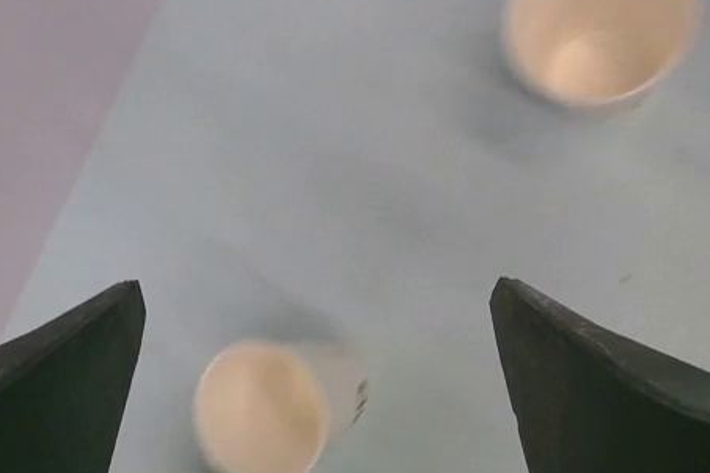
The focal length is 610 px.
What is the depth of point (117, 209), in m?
0.565
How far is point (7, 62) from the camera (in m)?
0.476
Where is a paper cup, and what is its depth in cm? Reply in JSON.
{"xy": [605, 11], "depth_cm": 37.7}
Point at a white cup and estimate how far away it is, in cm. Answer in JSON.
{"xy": [274, 401], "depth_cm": 40.2}
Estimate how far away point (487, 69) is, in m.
0.429
